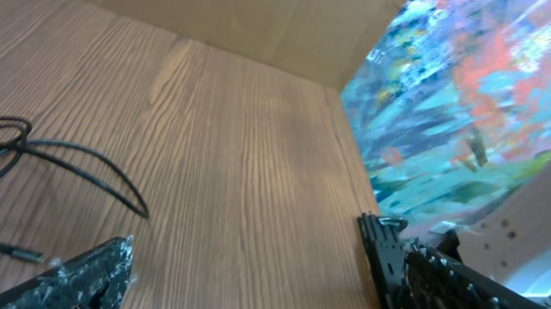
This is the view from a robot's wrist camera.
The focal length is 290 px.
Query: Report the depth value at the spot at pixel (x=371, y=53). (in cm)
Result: Approx. 71.3 cm
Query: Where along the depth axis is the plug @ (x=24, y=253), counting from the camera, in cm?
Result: Approx. 26.9 cm
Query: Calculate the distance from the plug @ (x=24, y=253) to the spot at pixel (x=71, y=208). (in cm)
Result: Approx. 5.8 cm
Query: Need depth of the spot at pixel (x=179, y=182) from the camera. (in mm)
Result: Approx. 391 mm
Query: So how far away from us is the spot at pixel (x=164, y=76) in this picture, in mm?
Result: Approx. 525 mm
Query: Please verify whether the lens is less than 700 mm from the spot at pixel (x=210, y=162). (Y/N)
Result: Y
